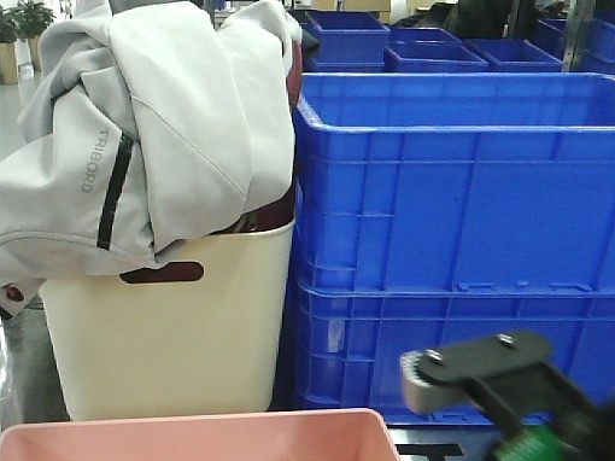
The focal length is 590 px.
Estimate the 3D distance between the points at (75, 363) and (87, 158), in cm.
24.8
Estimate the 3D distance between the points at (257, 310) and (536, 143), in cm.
28.9
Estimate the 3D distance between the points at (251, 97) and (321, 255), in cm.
16.6
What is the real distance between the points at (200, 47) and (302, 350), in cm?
32.6
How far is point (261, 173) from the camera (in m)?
0.461
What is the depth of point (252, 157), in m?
0.455
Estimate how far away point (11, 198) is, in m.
0.431
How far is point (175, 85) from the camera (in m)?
0.430
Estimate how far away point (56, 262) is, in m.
0.462
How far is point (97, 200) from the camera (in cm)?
42.5
